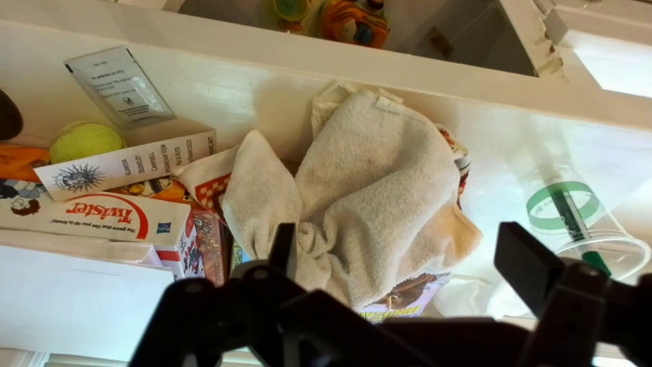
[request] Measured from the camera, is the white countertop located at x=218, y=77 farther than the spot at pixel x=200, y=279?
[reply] yes
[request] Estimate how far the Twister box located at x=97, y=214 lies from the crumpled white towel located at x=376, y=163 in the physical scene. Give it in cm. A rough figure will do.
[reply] 26 cm
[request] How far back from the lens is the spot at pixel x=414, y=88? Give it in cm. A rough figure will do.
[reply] 33 cm
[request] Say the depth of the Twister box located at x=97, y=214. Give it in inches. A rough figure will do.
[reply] 14 in
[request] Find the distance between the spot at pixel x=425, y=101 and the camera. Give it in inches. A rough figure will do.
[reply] 13 in
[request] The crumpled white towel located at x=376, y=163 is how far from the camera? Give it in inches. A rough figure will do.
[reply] 13 in
